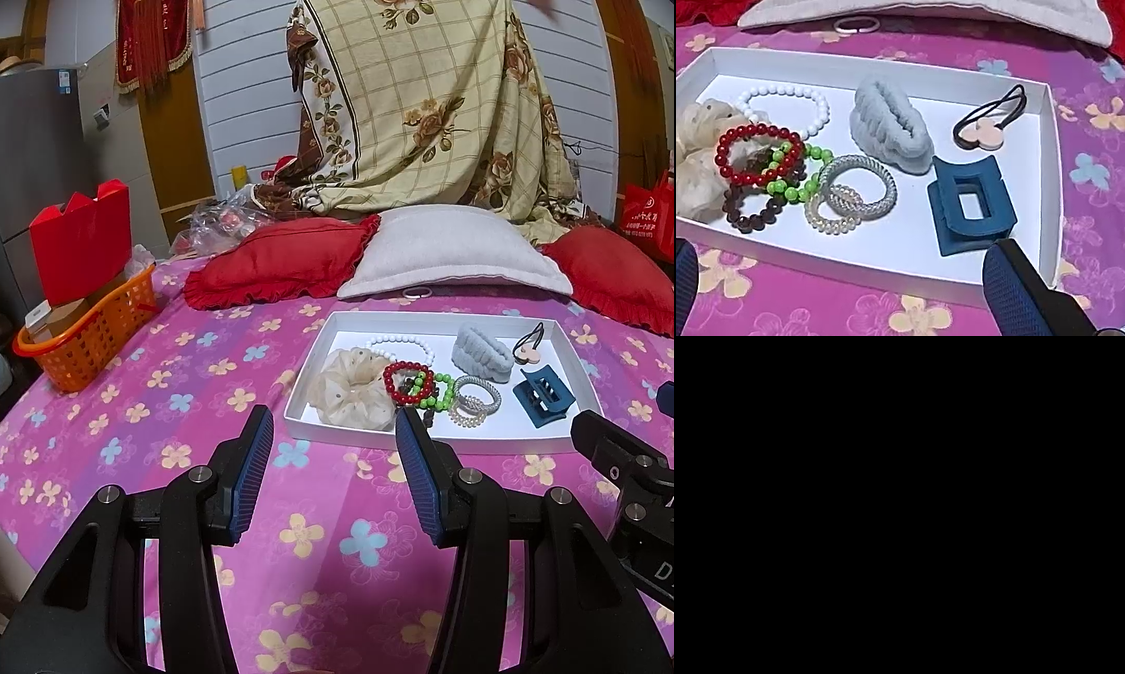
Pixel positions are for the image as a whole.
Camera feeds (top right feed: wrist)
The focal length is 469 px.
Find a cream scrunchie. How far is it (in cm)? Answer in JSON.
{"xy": [678, 164], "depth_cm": 34.3}
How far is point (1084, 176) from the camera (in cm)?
33.1
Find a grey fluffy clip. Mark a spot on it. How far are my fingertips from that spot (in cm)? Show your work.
Where the fingertips would meet: pixel (837, 254), depth ~ 12.9 cm
Grey fluffy clip: pixel (895, 132), depth ~ 32.8 cm
Forward = object depth - fingertip depth = 32.8 - 12.9 = 19.9 cm
Right of the fingertips ~ 4.2 cm
Down from the fingertips ~ -3.2 cm
Total distance = sqrt(forward**2 + right**2 + down**2) = sqrt(19.9**2 + 4.2**2 + (-3.2)**2) = 20.6 cm
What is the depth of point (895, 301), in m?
0.272
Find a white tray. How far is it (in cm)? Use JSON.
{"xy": [1049, 164], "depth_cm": 32.5}
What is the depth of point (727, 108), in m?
0.390
